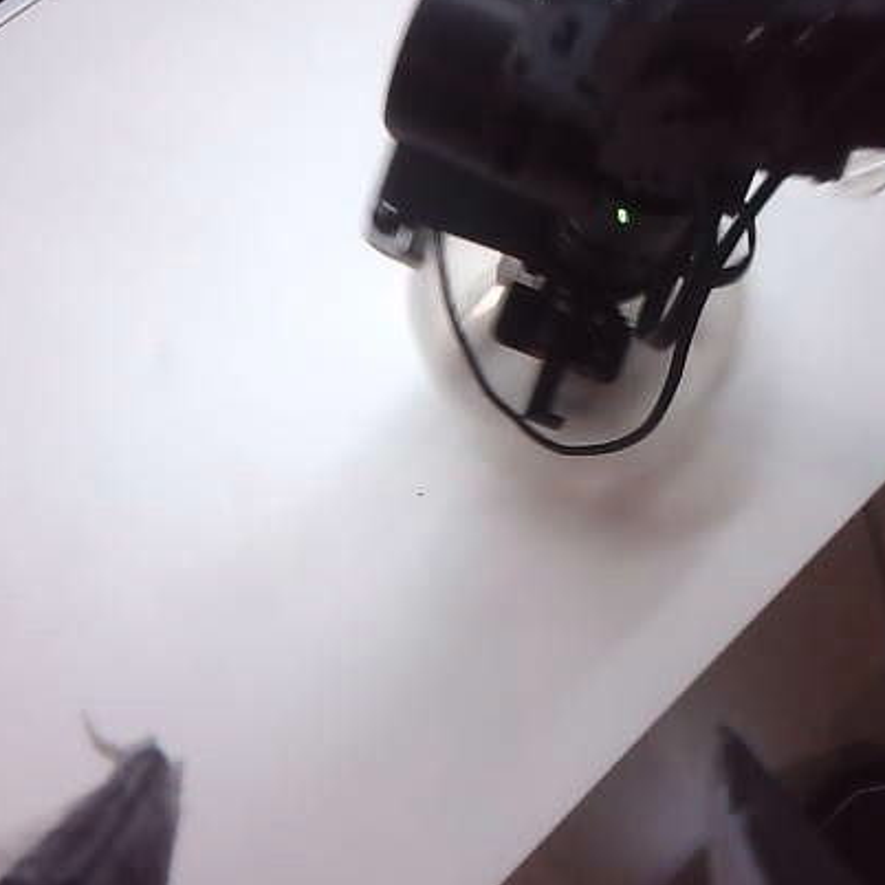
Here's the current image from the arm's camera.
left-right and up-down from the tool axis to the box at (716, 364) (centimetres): right by 10.0, down by 16.8
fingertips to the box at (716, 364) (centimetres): 44.2
